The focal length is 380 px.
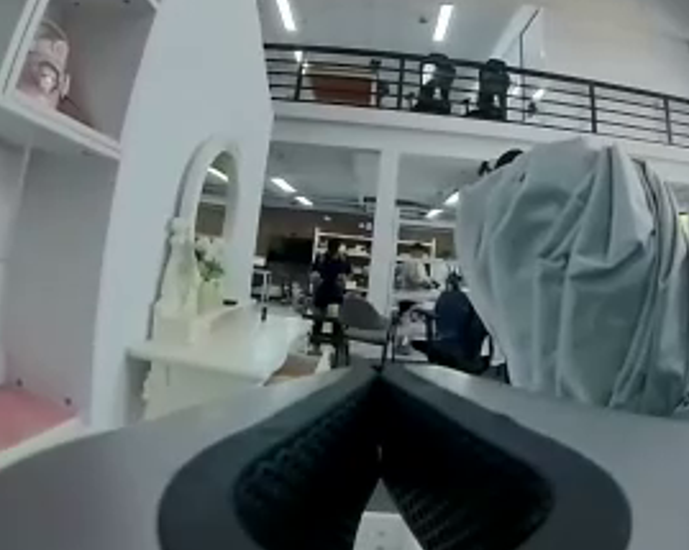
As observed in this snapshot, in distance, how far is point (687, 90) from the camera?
12.865 ft

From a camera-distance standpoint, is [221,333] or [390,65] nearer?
[221,333]

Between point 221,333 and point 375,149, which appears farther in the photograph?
point 375,149

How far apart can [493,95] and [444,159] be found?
111.4cm

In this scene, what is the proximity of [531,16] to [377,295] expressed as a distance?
4576 mm

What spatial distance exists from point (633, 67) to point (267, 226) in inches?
232.57

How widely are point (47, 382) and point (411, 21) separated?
18.991ft

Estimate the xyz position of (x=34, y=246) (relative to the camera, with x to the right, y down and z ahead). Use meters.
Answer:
(-0.608, -0.026, 0.658)

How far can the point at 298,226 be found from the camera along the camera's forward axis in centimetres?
579.9

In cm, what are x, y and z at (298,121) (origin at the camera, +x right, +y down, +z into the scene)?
(-54.9, -174.0, 415.7)

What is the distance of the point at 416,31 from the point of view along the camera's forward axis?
4774 mm

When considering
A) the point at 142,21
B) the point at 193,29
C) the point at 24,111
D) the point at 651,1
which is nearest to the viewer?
the point at 24,111

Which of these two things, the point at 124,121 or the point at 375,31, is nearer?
the point at 124,121

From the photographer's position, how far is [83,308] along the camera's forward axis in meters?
0.660

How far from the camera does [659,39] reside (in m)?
3.920

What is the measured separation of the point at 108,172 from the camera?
645 mm

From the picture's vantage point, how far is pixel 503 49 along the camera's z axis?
4.862m

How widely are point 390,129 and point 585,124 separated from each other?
255.5 centimetres

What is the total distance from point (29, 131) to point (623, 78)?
6.067m

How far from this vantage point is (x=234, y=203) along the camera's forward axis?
72.65 inches

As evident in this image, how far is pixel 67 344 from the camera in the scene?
0.664 metres

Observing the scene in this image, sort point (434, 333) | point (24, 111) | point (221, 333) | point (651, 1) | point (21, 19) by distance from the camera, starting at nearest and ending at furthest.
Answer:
1. point (21, 19)
2. point (24, 111)
3. point (221, 333)
4. point (434, 333)
5. point (651, 1)

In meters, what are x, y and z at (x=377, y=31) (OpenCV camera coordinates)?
(0.459, -3.487, 4.810)
